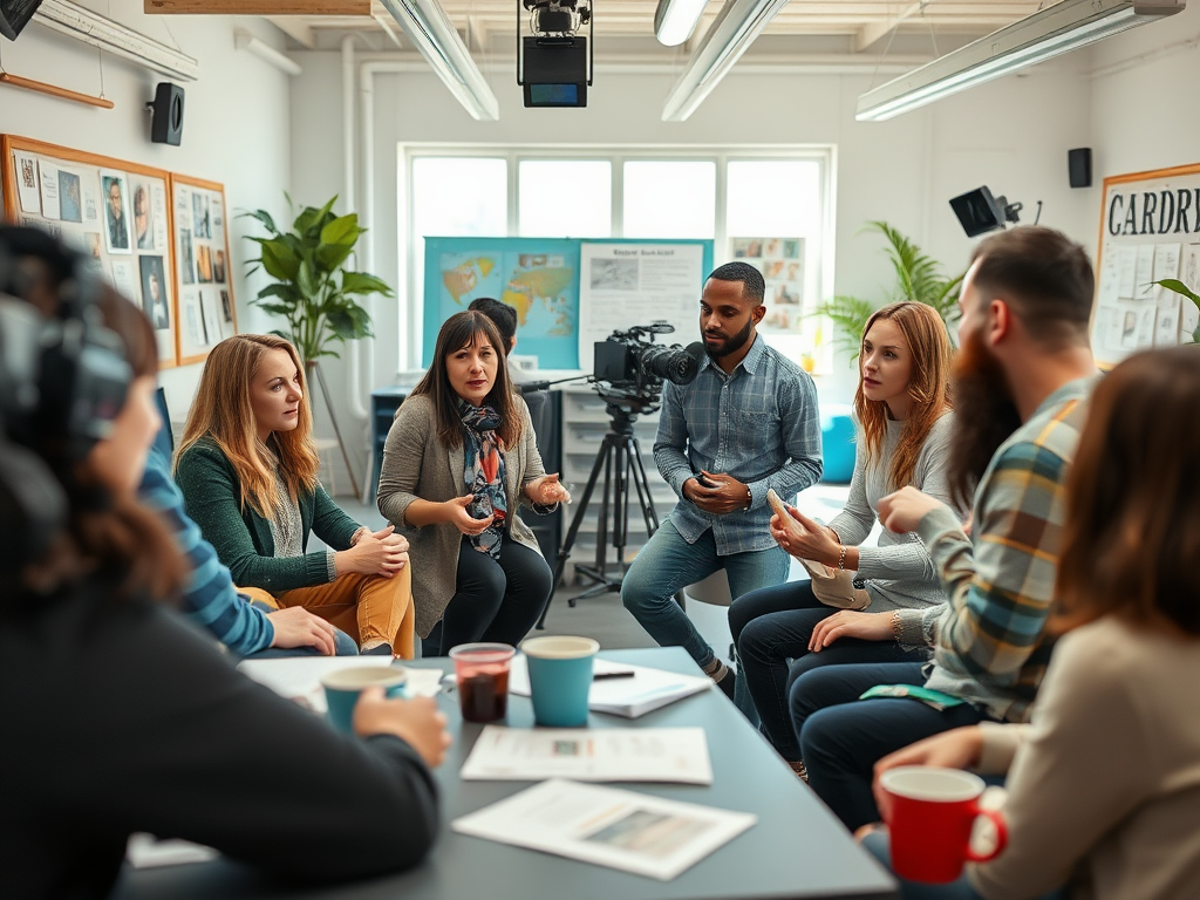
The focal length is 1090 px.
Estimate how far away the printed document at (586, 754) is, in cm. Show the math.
Opposite edges: (468, 754), (708, 756)
Physical span ≈ 28.3 cm
Span in the image = sqrt((708 - 468)^2 + (756 - 754)^2) = 240 px
Depth = focal length * physical span / span in the image = 1090 * 28.3 / 240 = 128.5 cm
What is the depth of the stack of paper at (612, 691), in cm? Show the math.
Opposite edges: (513, 658), (702, 691)
Physical span ≈ 27.0 cm
Span in the image = sqrt((702 - 513)^2 + (691 - 658)^2) = 192 px
Depth = focal length * physical span / span in the image = 1090 * 27.0 / 192 = 153.3 cm
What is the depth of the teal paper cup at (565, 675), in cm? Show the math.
Opposite edges: (560, 635), (560, 727)
Physical span ≈ 11.6 cm
Span in the image = 727 - 635 = 92 px
Depth = focal length * physical span / span in the image = 1090 * 11.6 / 92 = 137.4 cm
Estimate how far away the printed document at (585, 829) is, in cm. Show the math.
Opposite edges: (452, 827), (754, 817)
Physical span ≈ 30.3 cm
Span in the image = sqrt((754 - 452)^2 + (827 - 817)^2) = 302 px
Depth = focal length * physical span / span in the image = 1090 * 30.3 / 302 = 109.4 cm
